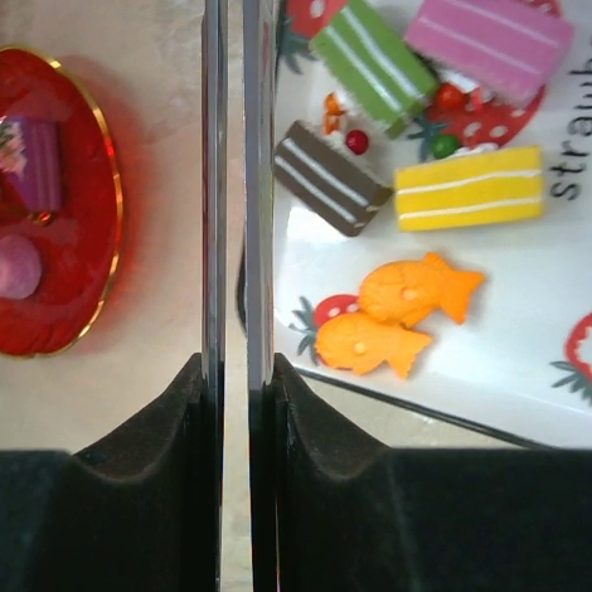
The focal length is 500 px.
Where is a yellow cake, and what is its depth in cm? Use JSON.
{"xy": [488, 188], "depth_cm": 22.8}
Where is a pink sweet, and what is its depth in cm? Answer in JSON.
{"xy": [5, 265], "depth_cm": 40.4}
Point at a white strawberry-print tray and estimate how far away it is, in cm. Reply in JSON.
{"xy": [538, 368], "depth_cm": 25.0}
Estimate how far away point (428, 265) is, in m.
0.260
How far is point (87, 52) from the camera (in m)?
0.371
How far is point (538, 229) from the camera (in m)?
0.243
